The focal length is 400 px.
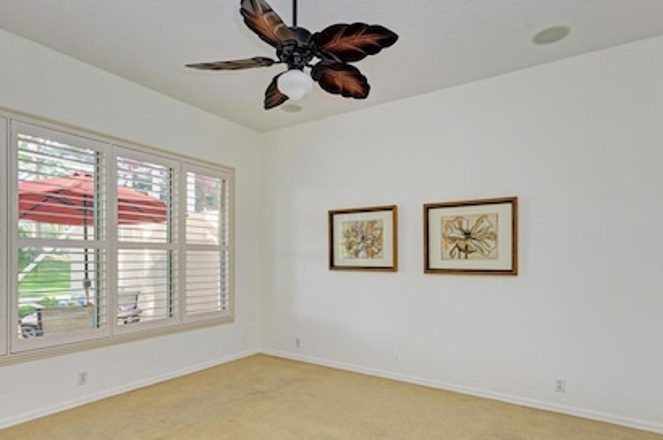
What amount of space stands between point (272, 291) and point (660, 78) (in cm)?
443

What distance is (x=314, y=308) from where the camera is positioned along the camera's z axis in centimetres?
492

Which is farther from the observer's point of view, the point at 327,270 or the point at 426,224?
the point at 327,270

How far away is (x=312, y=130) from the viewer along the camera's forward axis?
5116mm

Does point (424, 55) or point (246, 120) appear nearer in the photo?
point (424, 55)

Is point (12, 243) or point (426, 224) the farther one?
point (426, 224)

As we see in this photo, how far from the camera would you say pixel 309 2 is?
9.09 ft

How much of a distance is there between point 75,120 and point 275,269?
275cm

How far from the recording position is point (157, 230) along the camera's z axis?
430 cm

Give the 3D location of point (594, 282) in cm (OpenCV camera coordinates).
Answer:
(214, 52, 325)

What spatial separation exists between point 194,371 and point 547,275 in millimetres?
3775

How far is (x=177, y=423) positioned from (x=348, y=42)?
9.76ft

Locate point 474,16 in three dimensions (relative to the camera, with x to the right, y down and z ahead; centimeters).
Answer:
(100, -140, 296)

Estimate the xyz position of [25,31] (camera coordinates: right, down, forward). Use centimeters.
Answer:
(-236, -143, 322)

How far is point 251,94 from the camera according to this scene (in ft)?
14.1

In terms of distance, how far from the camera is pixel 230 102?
455 cm

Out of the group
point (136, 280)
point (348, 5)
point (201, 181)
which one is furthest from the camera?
point (201, 181)

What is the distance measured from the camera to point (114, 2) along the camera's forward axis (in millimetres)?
2830

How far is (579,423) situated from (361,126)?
352 cm

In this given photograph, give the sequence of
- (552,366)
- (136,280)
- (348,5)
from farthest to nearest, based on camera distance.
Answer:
(136,280) > (552,366) > (348,5)

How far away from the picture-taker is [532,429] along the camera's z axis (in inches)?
116

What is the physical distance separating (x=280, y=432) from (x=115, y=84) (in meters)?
3.51

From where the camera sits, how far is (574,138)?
11.3 ft
